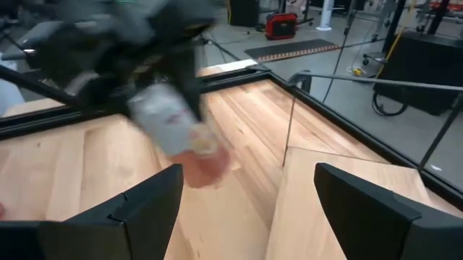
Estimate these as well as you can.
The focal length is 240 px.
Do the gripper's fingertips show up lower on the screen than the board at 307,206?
No.
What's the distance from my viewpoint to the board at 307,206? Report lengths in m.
The camera is 0.314 meters from the board at 307,206.
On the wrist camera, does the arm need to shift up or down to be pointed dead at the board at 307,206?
Down from the camera's view.
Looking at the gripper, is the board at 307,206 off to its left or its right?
Right, as far as I can tell.
